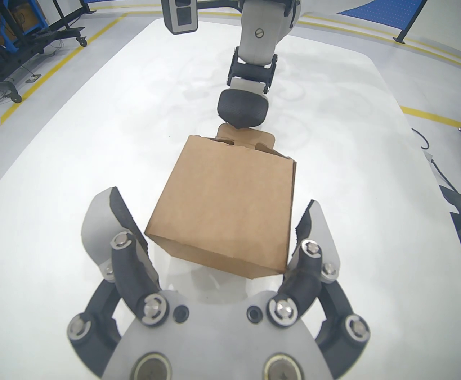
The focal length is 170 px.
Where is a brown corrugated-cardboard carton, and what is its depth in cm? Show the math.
Position in the image: (221, 213)
Opposite edges: (168, 179), (290, 215)
Size in the image = sqrt((290 - 168)^2 + (215 - 179)^2) = 127 px
Real size ≈ 8.0 cm
Distance = focal length * real size / size in the image = 170 * 8.0 / 127 = 10.7 cm
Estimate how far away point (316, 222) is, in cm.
9.9
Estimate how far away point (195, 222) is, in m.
0.10
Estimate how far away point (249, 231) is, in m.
0.10
